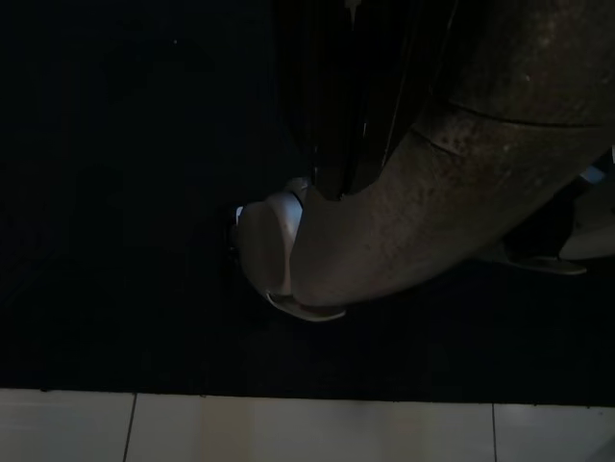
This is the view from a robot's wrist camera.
Prompt: How far does the point at (24, 239) lie from the point of view of this shot?
A: 27.0cm
B: 54.2cm
Response: B

Prompt: Find the distance between the point at (135, 136) and the point at (24, 239).
A: 13.0cm
B: 22.4cm
C: 7.5cm
D: 38.8cm
Response: B

Prompt: Camera distance of the point at (251, 426)?
A: 35.3cm
B: 13.9cm
C: 56.4cm
D: 22.2cm
Response: C

Prompt: So how far away from us is the point at (211, 252) in this picture?
A: 327.7cm
B: 61.1cm
C: 187.3cm
D: 107.0cm
Response: B

Prompt: Distance from the point at (353, 423) to the point at (135, 187)?
A: 90.8cm
B: 28.7cm
C: 51.0cm
Response: C

Prompt: How far is the point at (131, 351) away from the point at (211, 252)?
A: 67.3cm
B: 128.5cm
C: 18.4cm
D: 35.2cm
Response: C

Prompt: The point at (135, 136): less than 30cm from camera?
A: Yes
B: No
Response: B

